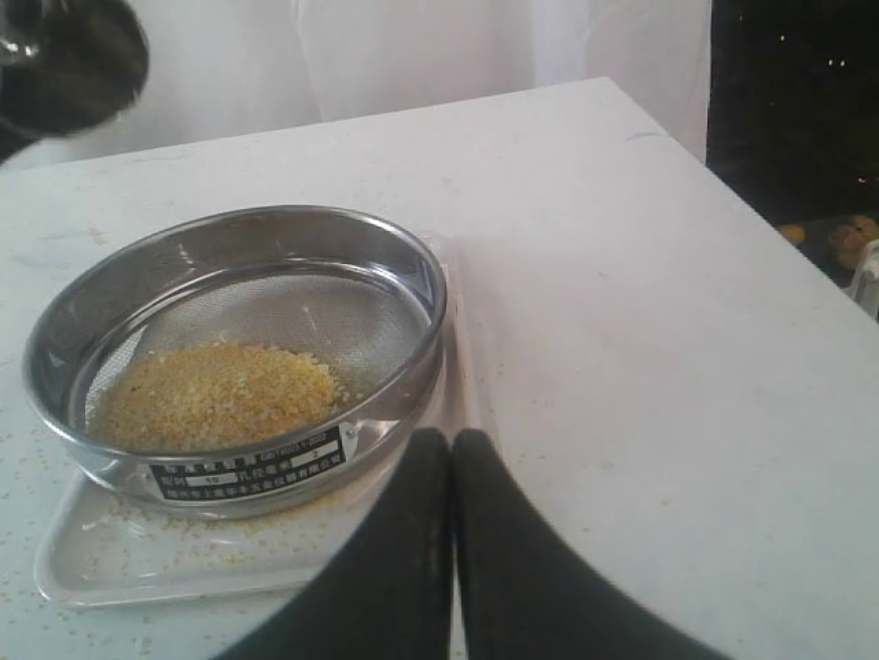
> Can you tell if your hand is to the left of the sieve? True or false?
false
> If a person carried the white tray at pixel x=107, y=550 to the sieve, would they be moving it farther from the camera or closer to the camera?
farther
> In the camera view, which way is the white tray at pixel x=107, y=550 from the sieve: left or right?
left
> Does the sieve need to move down or up in the image so that it reaches the white tray at pixel x=107, y=550?
down
